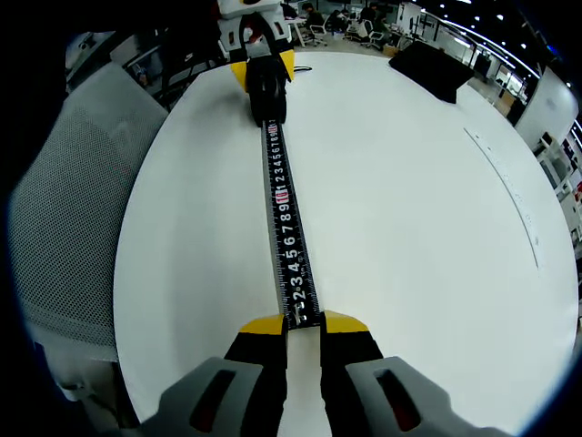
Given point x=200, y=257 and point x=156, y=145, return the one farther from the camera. point x=156, y=145
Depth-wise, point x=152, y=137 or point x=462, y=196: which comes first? point x=462, y=196
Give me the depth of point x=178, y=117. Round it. approx. 27 centimeters
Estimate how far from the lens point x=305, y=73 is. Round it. approx. 31 centimeters
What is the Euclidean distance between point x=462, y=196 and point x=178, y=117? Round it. approx. 46 centimeters
